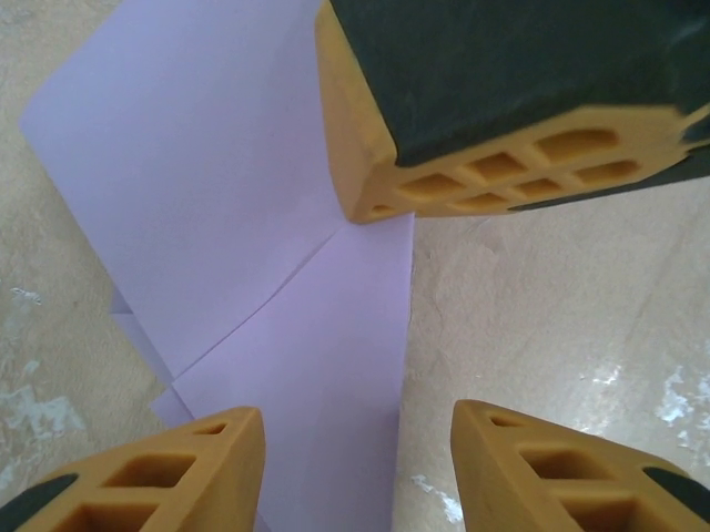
Q1. Left/right offset of the curled sheet @ (175, 132) with respect to the end effector in centimeters? Reply in plain English.
A1. Compared with the fingertips, the curled sheet @ (175, 132) sits off to the side by 6.6cm to the left.

Q2. would 20cm of forward travel leave the gripper short of the curled sheet @ (175, 132)
Reply YES or NO.
A2. NO

Q3. Before grasping, in my camera's picture, do I need to go up or down to point straight at the curled sheet @ (175, 132)? Reply in plain English.
A3. Judging by the wrist camera, the tool tip reaches alignment with the curled sheet @ (175, 132) by moving up.

